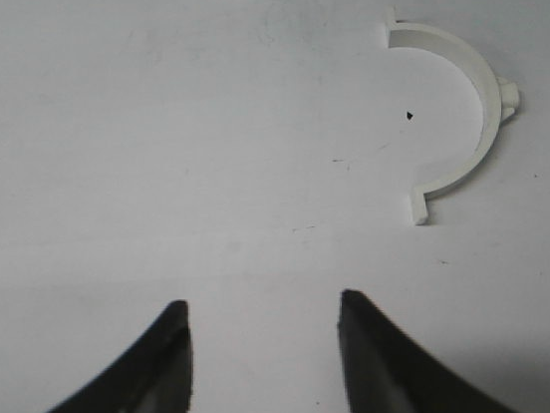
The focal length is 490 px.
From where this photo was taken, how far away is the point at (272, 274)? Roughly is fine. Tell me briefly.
Depth: 33 cm.
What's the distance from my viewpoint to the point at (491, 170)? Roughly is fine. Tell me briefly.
32 cm or so.
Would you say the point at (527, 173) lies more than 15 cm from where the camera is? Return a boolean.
true
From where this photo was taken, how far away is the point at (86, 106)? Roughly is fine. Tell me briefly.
38 cm from the camera.
